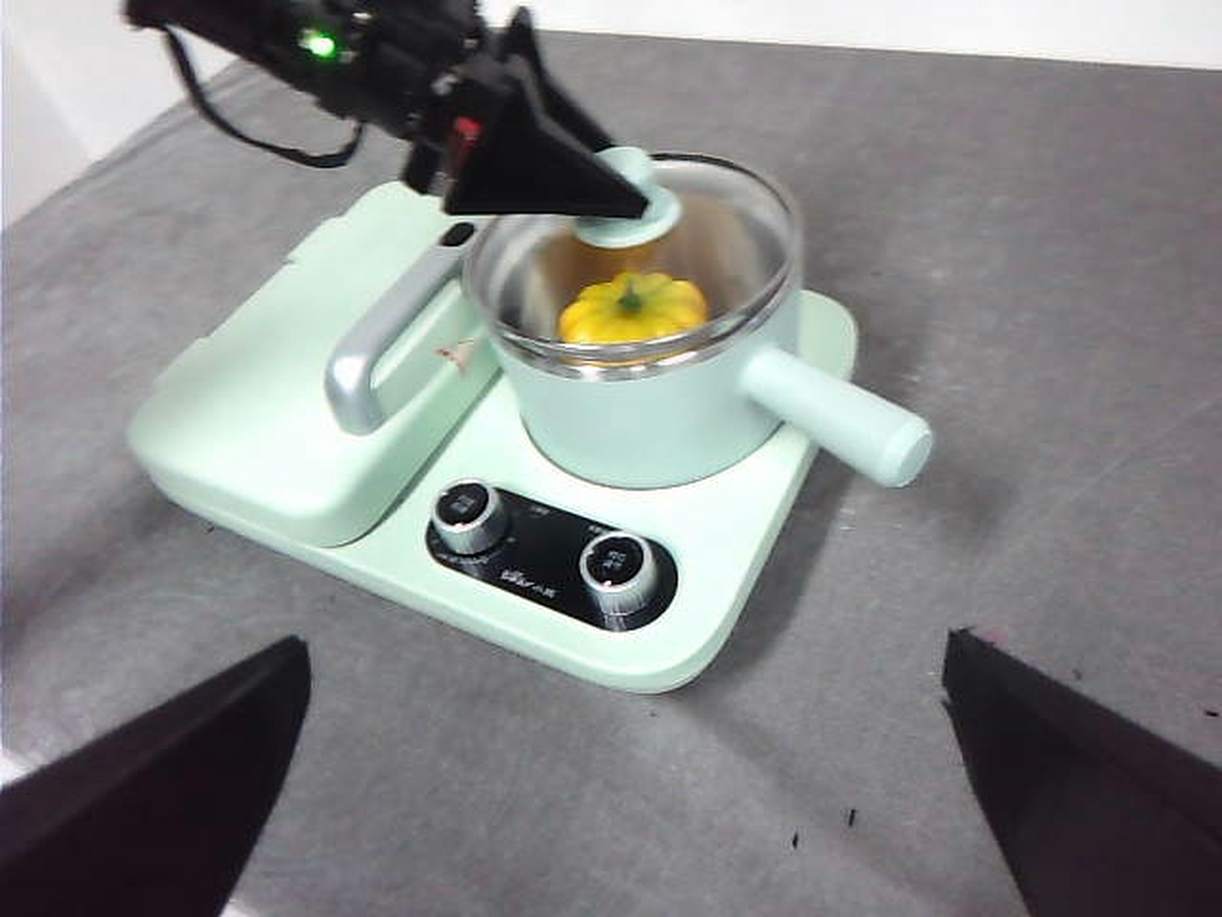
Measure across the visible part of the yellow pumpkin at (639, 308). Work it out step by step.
True size ≈ 7.4 cm
Opposite edges: (566, 308), (707, 308)
Size in the image = 707 - 566 = 141 px
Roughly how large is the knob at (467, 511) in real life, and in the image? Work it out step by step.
True size ≈ 3.8 cm
Opposite edges: (453, 483), (486, 550)
Size in the image = sqrt((486 - 453)^2 + (550 - 483)^2) = 75 px
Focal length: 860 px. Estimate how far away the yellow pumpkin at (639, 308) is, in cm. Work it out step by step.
Distance from the camera = focal length * true size / size in the image = 860 * 7.4 / 141 = 45.1 cm
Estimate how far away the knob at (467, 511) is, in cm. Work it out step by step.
Distance from the camera = focal length * true size / size in the image = 860 * 3.8 / 75 = 43.6 cm
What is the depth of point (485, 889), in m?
0.374
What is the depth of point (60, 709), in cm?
47.1
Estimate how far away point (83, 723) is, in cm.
46.3
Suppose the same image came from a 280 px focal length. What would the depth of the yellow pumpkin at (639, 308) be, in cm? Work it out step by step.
Distance from the camera = focal length * true size / size in the image = 280 * 7.4 / 141 = 14.7 cm
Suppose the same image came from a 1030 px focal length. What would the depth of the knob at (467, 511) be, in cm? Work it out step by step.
Distance from the camera = focal length * true size / size in the image = 1030 * 3.8 / 75 = 52.2 cm
